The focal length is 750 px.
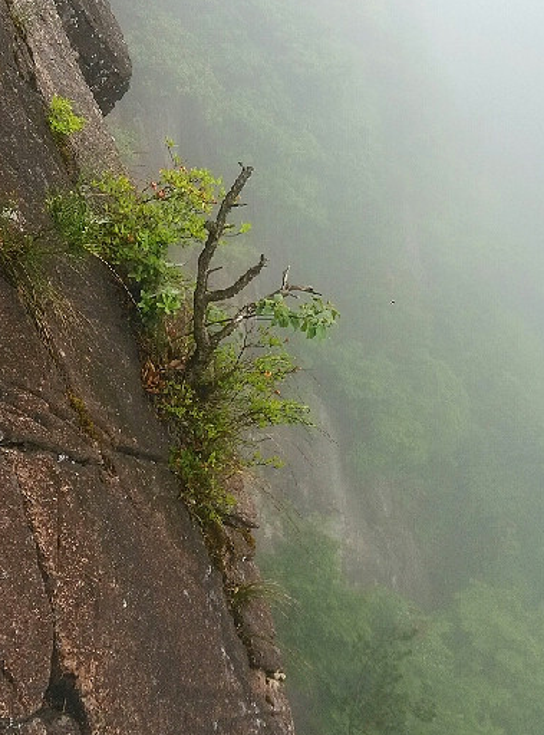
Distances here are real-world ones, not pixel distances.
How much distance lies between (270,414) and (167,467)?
809 millimetres

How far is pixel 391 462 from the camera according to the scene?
30.2 meters

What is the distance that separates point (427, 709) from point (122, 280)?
18133mm

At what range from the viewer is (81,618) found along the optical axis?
3893mm

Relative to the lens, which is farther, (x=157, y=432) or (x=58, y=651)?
(x=157, y=432)

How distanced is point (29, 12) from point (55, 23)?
0.69m

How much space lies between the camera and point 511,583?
1259 inches

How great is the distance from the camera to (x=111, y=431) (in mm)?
4614

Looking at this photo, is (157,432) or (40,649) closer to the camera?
(40,649)

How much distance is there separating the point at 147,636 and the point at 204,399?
168 centimetres

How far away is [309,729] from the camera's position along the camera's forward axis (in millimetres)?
17711

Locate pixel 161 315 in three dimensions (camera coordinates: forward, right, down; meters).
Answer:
(5.28, -0.79, -0.37)

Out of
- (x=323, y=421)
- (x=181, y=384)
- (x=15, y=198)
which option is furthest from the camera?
(x=323, y=421)

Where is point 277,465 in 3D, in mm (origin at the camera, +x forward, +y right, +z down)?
(5160, 34, 679)

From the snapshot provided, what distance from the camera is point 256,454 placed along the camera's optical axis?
207 inches

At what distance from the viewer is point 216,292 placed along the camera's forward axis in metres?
5.10

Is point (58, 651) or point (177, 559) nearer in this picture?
point (58, 651)

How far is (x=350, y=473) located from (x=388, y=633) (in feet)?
31.1

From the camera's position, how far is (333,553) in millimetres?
22403

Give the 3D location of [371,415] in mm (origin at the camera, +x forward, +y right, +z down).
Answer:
(30101, 3907, 1920)

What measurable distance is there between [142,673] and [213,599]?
111cm

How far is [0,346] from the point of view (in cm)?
396

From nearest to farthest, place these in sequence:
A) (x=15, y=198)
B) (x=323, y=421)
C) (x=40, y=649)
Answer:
(x=40, y=649), (x=15, y=198), (x=323, y=421)
